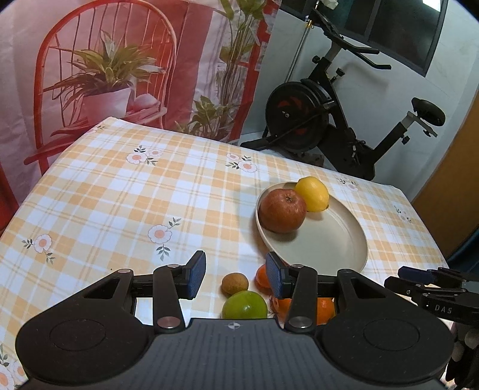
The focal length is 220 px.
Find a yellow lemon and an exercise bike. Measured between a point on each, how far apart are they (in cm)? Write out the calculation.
Yellow lemon: pixel (310, 187), depth ~ 34.7 cm
Exercise bike: pixel (298, 107), depth ~ 127.5 cm
Difference in the image plane ~ 64.2 cm
Depth difference = 127.5 - 34.7 = 92.8 cm
Distance = sqrt(difference in the image plane**2 + depth difference**2) = sqrt(64.2**2 + 92.8**2) = 112.8 cm
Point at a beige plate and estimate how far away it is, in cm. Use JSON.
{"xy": [328, 243], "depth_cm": 33.1}
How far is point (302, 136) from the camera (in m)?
1.348
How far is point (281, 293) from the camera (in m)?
0.105
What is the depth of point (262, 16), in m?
0.658
